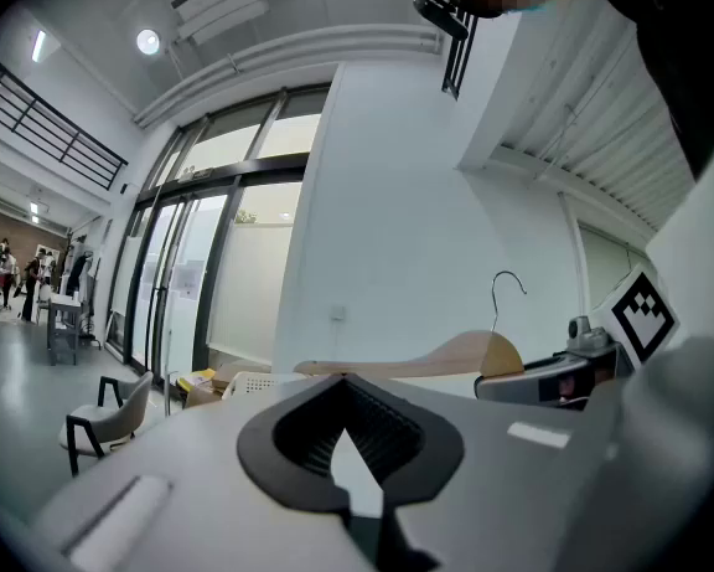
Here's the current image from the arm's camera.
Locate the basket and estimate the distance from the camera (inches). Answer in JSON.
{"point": [254, 382], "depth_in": 24.7}
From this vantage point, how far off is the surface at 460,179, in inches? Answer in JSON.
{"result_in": 48.1}
